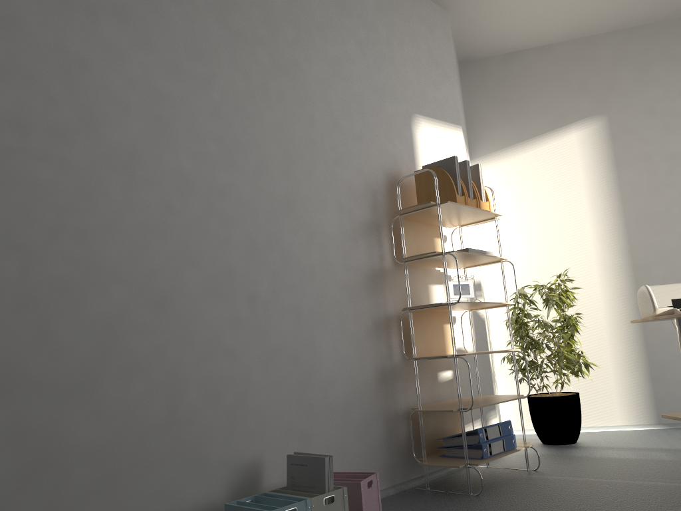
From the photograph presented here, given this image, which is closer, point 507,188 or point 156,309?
point 156,309

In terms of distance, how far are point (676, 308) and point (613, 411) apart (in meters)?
1.76

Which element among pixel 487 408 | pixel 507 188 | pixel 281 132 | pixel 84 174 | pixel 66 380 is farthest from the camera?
pixel 507 188

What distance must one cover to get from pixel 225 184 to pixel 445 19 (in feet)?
8.04

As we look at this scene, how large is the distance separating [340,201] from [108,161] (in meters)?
1.19

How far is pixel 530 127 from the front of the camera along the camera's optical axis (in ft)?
15.3

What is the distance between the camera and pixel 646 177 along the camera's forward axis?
4373 mm

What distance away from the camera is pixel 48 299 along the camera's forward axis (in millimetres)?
1851

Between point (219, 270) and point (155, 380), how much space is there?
19.7 inches

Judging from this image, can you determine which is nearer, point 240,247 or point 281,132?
point 240,247

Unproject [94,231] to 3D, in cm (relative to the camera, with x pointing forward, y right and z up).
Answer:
(200, -83, 8)

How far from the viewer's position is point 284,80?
2809 mm

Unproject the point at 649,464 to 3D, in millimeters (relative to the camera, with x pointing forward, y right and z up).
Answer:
(3009, 1576, -1067)

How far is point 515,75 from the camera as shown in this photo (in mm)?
4760

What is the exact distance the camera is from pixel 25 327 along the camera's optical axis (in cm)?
179

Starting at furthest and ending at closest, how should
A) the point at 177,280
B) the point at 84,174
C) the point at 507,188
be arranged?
the point at 507,188 > the point at 177,280 > the point at 84,174

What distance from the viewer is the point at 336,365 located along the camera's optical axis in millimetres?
2728

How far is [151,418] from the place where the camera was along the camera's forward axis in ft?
6.66

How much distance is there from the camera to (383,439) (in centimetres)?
288

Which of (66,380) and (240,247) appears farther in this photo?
(240,247)

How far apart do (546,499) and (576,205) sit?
8.51 ft

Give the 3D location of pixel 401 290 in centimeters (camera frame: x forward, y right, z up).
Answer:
(319, 33, -19)

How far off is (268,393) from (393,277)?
1.04 m
